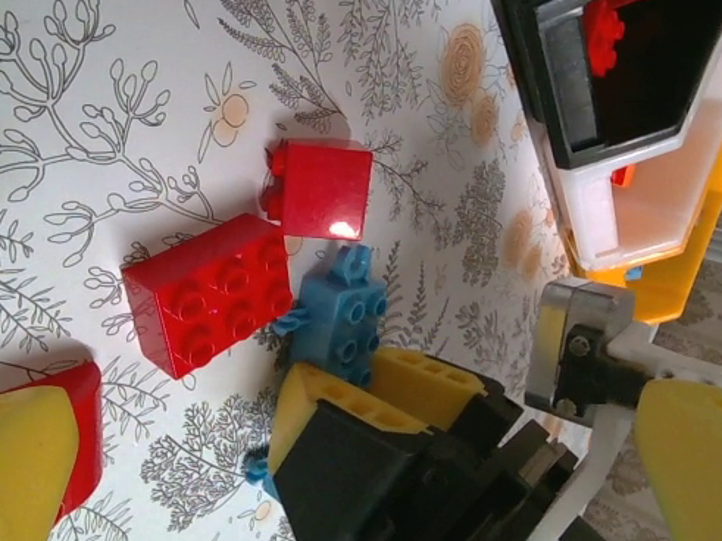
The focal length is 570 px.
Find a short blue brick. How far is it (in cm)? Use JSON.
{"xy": [346, 302], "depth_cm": 22.3}
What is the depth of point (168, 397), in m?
0.19
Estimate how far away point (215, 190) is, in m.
0.19
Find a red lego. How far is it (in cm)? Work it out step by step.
Location: (202, 294)
Endpoints: (137, 329), (286, 262)
Span in the image = √((286 - 137)² + (329 - 262)²) = 163 px
Real span ≈ 4.9 cm
Distance = focal length · real span / span in the image = 570 · 4.9 / 163 = 17.1 cm
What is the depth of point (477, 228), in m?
0.33
